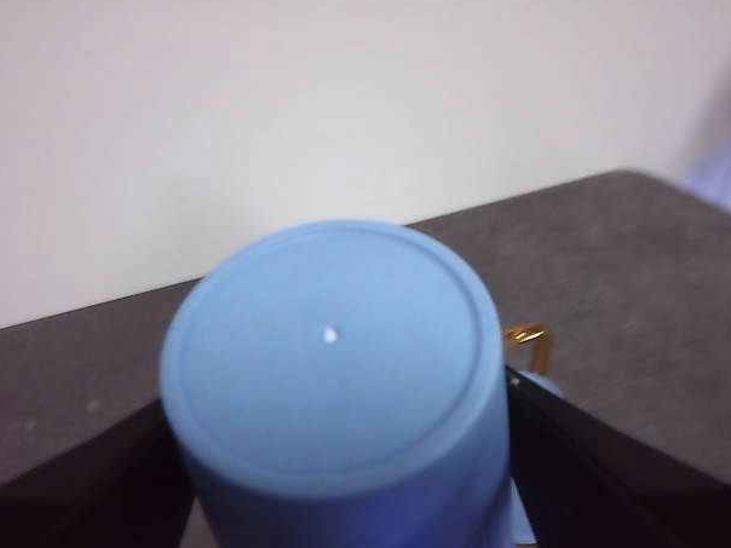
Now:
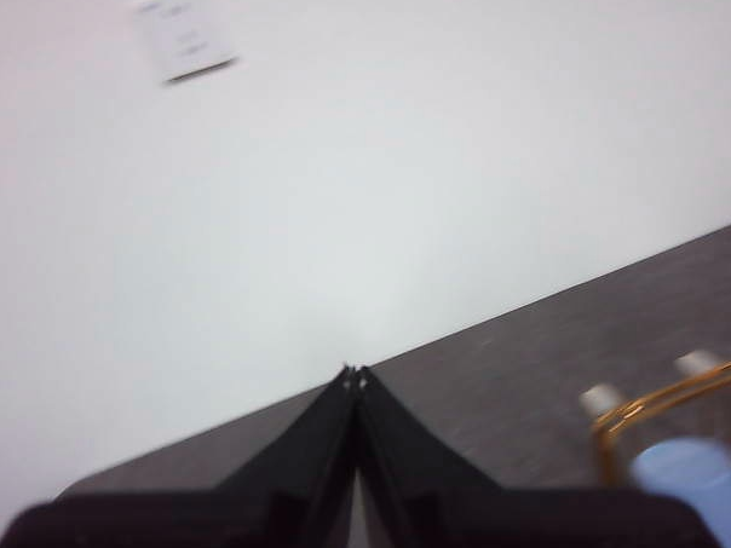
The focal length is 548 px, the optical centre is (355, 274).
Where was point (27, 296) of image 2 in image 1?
out of view
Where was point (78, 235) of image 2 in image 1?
out of view
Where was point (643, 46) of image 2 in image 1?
[489, 18]
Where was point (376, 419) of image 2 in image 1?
on the gripper
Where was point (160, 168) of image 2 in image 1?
out of view
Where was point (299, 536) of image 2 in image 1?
on the gripper
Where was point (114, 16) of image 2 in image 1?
out of view
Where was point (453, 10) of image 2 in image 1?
out of view
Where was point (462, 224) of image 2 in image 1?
[277, 168]
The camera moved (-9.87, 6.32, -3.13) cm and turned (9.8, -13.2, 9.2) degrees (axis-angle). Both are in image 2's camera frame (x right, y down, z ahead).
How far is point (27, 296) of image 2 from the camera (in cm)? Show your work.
In image 1: out of view, so can't triangulate
Estimated depth ≈ 72.1 cm
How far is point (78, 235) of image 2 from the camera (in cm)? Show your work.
In image 1: out of view, so can't triangulate
Estimated depth ≈ 71.9 cm
